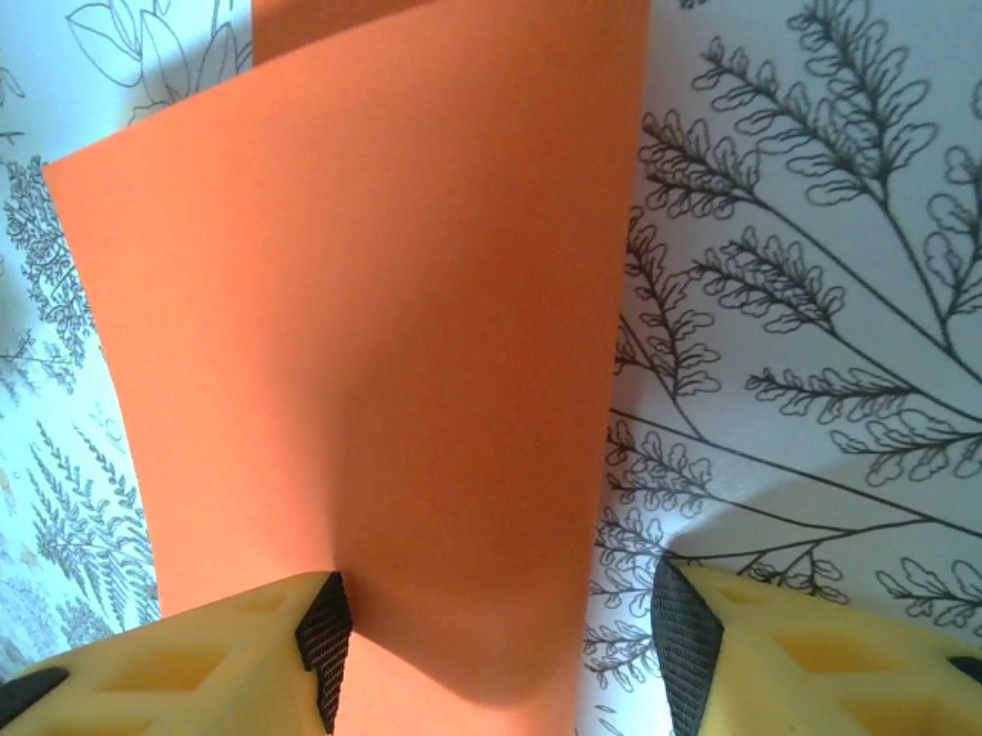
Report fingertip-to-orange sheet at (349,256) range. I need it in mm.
The orange sheet at (349,256) is 57 millimetres away.

